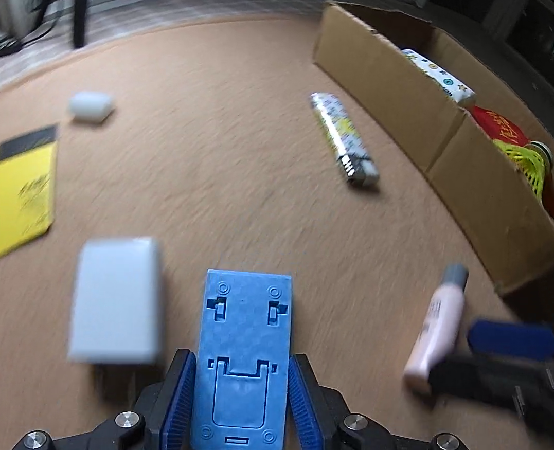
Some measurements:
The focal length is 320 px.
How far is the lighter located at (x=345, y=145) from the bottle located at (x=438, y=333)?
12.9 cm

Which one's further back, the flat blue phone stand located at (x=245, y=328) or the lighter located at (x=345, y=145)?
the lighter

Quick one: depth of the white charger located at (x=117, y=300)?
10.7 cm

Does pixel (x=60, y=380) lie beyond 25 cm of the camera? Yes or no?
no

I'd like to know which is nearer the camera: the yellow card located at (x=21, y=194) or pixel (x=109, y=305).
pixel (x=109, y=305)

